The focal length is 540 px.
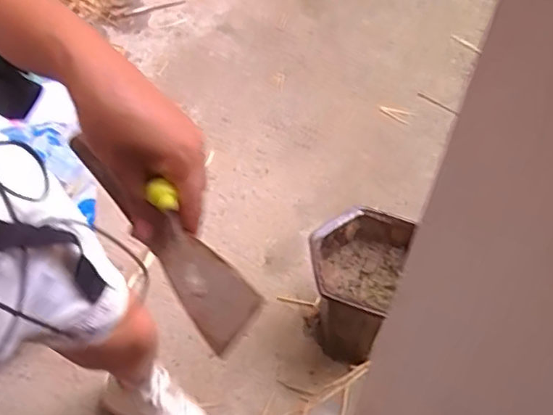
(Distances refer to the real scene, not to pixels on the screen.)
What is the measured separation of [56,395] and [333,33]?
5.121 feet

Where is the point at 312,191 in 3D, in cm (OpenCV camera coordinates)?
(10.1, -4.4, 154.7)

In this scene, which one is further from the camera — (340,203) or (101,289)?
(340,203)

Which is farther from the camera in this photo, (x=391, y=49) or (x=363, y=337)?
(x=391, y=49)

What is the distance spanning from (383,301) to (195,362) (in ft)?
1.548

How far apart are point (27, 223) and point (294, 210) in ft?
3.268

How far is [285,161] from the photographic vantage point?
1.615 m

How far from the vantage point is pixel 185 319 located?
1.312 m

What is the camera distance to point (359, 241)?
1127 millimetres

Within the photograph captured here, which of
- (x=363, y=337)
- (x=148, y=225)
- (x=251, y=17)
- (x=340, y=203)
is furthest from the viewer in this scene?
(x=251, y=17)

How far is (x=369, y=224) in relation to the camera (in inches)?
43.76

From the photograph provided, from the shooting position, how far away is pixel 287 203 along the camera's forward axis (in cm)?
153.5

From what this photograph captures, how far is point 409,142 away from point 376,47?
0.523m

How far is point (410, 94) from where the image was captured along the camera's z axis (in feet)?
5.973

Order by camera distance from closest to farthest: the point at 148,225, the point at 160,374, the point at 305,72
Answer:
the point at 148,225 < the point at 160,374 < the point at 305,72

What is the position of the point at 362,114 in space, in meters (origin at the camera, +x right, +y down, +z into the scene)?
(0.266, -0.287, 1.687)

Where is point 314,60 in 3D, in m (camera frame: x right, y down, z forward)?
(0.131, -0.499, 1.848)

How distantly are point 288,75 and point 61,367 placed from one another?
1.136 meters

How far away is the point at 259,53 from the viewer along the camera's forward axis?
1923 mm

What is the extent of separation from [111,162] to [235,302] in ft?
0.381

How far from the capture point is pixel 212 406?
3.913ft

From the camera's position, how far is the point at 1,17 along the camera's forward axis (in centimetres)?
33.9
